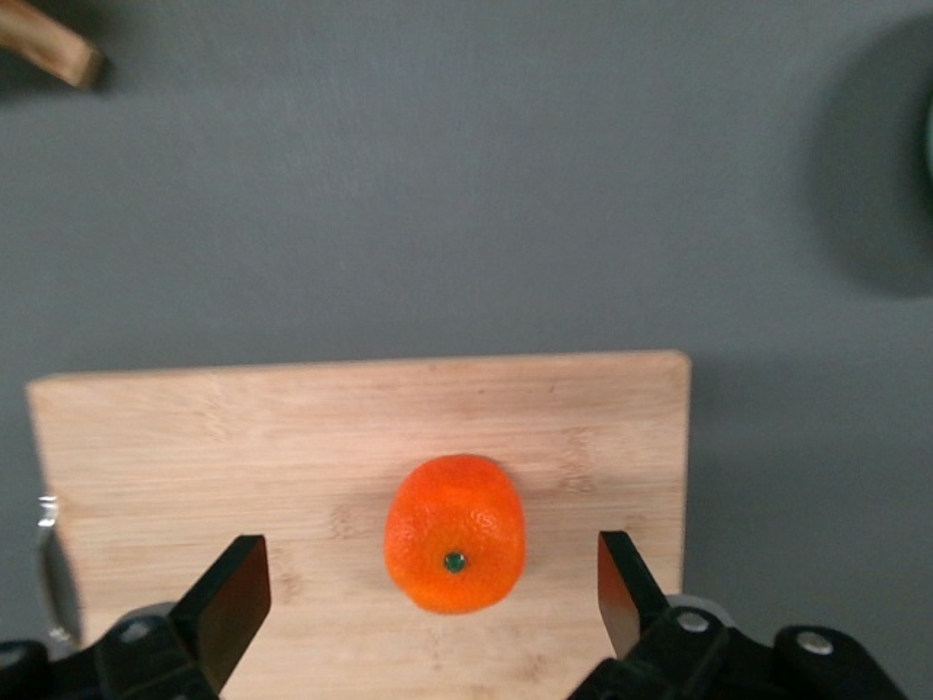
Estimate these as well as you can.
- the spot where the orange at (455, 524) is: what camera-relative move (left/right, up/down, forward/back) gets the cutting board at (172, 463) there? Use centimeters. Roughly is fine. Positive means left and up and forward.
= (-15, -2, -4)
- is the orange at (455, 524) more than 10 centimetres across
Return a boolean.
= False
